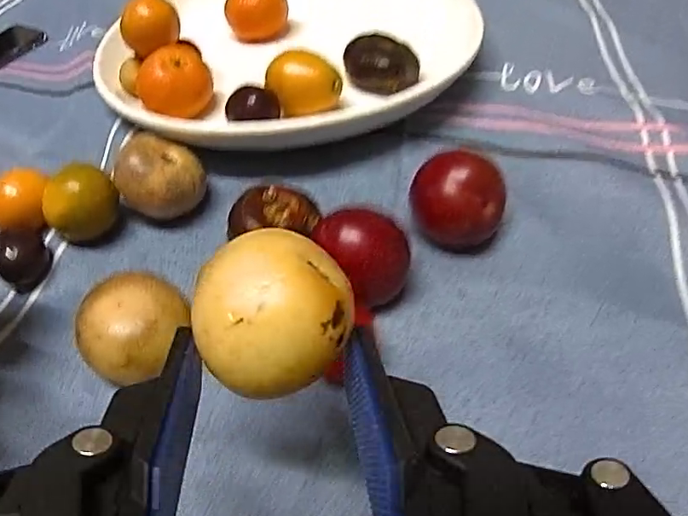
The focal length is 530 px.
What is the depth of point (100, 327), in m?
0.176
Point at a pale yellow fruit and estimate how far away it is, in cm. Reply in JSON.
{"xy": [272, 325], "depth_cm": 9.3}
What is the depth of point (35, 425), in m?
0.179
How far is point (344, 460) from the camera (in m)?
0.158
